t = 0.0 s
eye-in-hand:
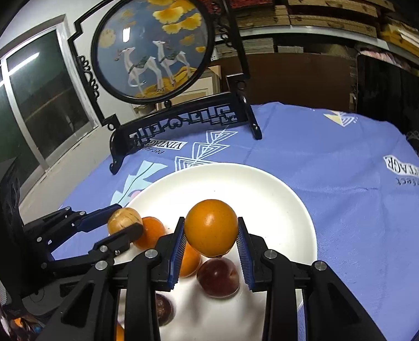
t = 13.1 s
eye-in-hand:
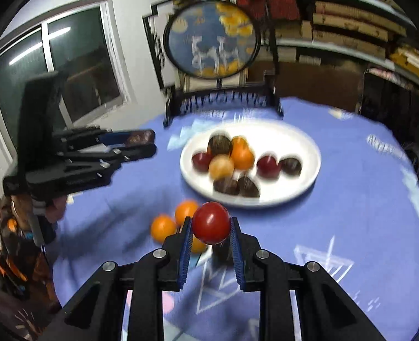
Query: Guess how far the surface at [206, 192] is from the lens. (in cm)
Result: 23.0 cm
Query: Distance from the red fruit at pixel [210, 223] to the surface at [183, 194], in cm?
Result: 18.5 cm
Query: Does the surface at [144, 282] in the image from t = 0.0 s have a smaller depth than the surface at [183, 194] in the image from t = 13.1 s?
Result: Yes
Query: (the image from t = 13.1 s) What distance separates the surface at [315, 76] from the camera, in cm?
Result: 84.0 cm
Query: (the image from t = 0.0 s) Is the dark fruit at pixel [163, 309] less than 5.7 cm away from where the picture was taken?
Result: No
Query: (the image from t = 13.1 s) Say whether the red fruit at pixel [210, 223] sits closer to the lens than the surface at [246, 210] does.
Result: Yes
